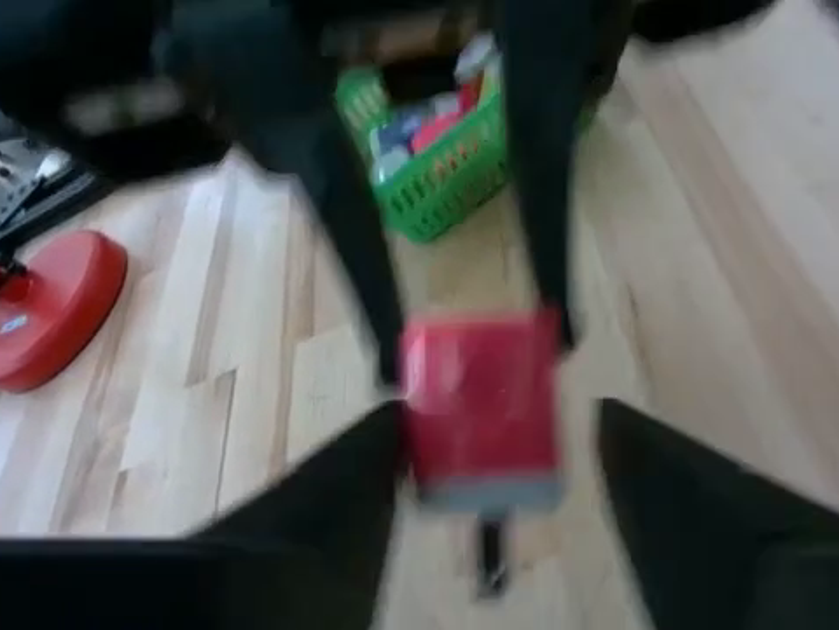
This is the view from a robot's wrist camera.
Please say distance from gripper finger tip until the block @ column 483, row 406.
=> 18 mm.
